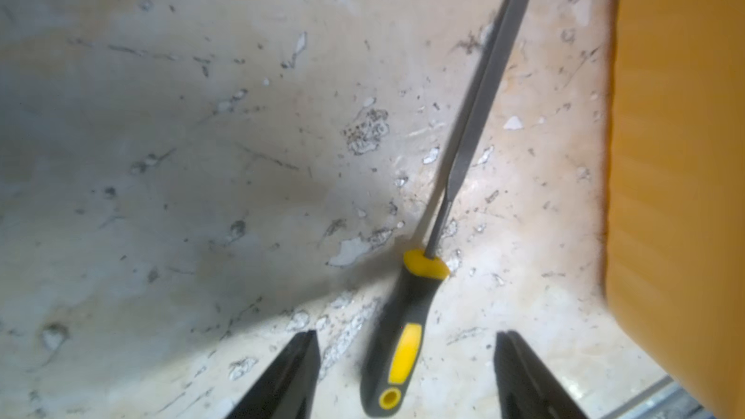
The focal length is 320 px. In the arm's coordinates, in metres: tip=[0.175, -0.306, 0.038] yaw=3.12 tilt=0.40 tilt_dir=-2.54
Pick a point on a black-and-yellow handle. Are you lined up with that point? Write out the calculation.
Black-and-yellow handle: at (393, 353)
Spot straight below the gripper: (395, 304)
Error right in the image ≈ -0.003 m
Error up in the image ≈ -0.015 m
Image right, in the arm's axes = (cos(yaw), sin(yaw)) = (cos(3.12), sin(3.12)) = (-1.000, 0.022)
Image up, in the arm's axes = (-sin(yaw), cos(yaw)) = (-0.022, -1.000)
Move = error right × image right + error up × image up = -0.003 × (-1.000, 0.022) + (-0.015) × (-0.022, -1.000) = (0.003, 0.015) m
Target = tip + move = (0.175, -0.306) + (0.003, 0.015) = (0.178, -0.291) m
Distance to move = √(0.003² + 0.015²) = 0.015 m
Lined up (within 0.02 m)? 0.015 < 0.02, so yes
